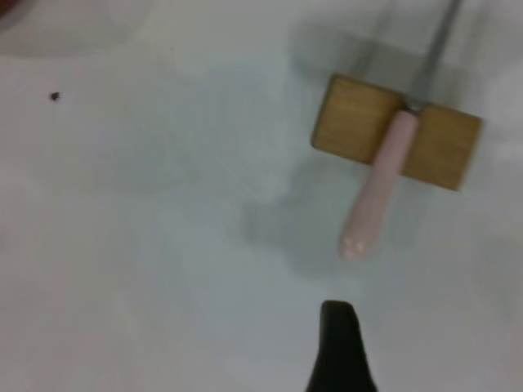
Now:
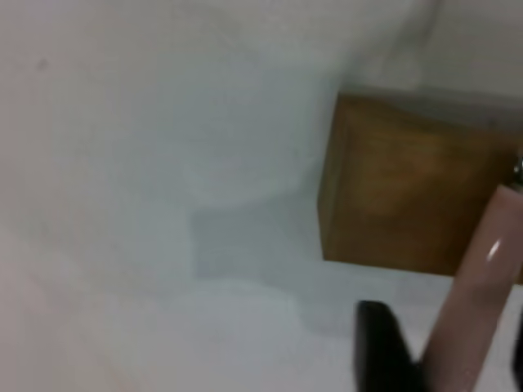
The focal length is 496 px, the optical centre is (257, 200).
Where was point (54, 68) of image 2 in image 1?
[163, 57]
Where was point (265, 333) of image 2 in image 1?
[259, 244]
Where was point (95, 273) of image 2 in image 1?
[157, 190]
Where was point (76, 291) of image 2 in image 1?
[142, 201]
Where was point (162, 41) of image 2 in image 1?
[227, 49]
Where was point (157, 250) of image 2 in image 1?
[200, 177]
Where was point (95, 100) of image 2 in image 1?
[182, 78]
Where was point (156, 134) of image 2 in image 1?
[213, 102]
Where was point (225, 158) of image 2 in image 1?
[252, 122]
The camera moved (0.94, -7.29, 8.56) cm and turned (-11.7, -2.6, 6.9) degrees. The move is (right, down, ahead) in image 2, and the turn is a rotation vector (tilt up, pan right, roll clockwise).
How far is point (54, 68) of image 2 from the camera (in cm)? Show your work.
Same point in image 1: (163, 57)
Lens distortion: small
Without the rotation = (163, 57) rotated by (11.7, 2.6, -6.9) degrees = (155, -47)
Parallax in y = -47 − 68 = -115 px
Pixels from centre = -47 − 200 = -247 px
Depth = (focal length × move down − pixels from centre × move ahead) ÷ parallax = (496 × (-7.29) − (-247) × 8.56) ÷ (-115) = (-3615.84 − (-2114.32)) ÷ (-115) = -1501.52 ÷ (-115) = 13.1 cm
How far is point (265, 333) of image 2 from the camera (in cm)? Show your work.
Same point in image 1: (259, 244)
Lens distortion: small
Without the rotation = (259, 244) rotated by (11.7, 2.6, -6.9) degrees = (281, 141)
Parallax in y = 141 − 333 = -192 px
Pixels from centre = 141 − 200 = -59 px
Depth = (focal length × move down − pixels from centre × move ahead) ÷ parallax = (496 × (-7.29) − (-59) × 8.56) ÷ (-192) = (-3615.84 − (-505.04)) ÷ (-192) = -3110.8 ÷ (-192) = 16.2 cm
